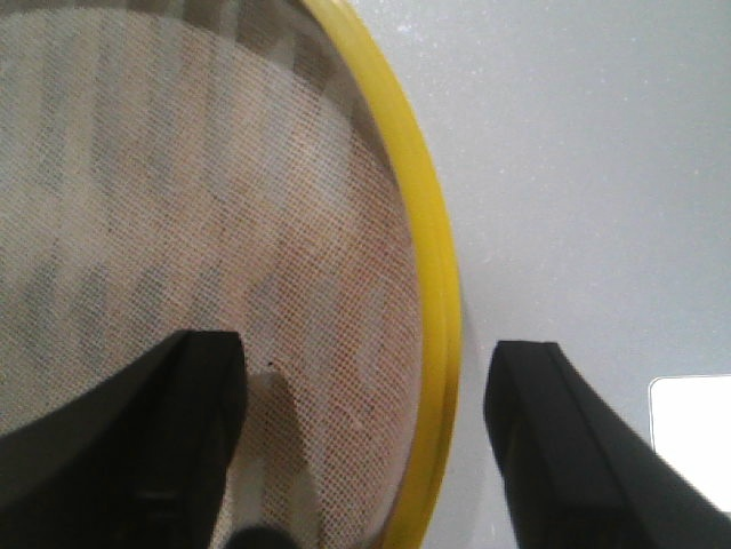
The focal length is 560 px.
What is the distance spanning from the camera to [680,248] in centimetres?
16.1

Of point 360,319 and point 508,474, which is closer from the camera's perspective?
point 508,474

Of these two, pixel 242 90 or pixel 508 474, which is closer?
pixel 508 474

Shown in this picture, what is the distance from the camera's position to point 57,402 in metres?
0.149

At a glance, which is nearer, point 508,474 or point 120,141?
point 508,474

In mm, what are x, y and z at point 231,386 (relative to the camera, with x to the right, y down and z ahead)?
(-24, 25, 102)

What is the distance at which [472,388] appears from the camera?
6.56 inches

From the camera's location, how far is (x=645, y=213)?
16.2 cm

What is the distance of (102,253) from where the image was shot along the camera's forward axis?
5.93 inches

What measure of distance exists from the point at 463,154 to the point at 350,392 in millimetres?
78

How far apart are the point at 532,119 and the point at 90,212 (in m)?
0.128

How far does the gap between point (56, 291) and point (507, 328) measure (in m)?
0.126

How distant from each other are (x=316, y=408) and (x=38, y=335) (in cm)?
7.8

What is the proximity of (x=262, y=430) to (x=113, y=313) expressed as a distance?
0.164 ft

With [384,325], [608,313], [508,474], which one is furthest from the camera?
[608,313]

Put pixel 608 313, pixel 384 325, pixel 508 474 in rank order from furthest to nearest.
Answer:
pixel 608 313
pixel 384 325
pixel 508 474

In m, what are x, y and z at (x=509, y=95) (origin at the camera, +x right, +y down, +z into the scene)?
(0.043, -0.046, 0.168)

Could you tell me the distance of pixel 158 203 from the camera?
15.0 centimetres

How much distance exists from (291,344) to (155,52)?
3.39 inches

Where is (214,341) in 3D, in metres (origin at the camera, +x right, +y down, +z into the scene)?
(-0.030, 0.018, 0.109)

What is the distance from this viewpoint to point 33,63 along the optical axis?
0.508ft

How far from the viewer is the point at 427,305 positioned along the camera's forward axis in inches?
5.03

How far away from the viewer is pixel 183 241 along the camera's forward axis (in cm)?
14.9
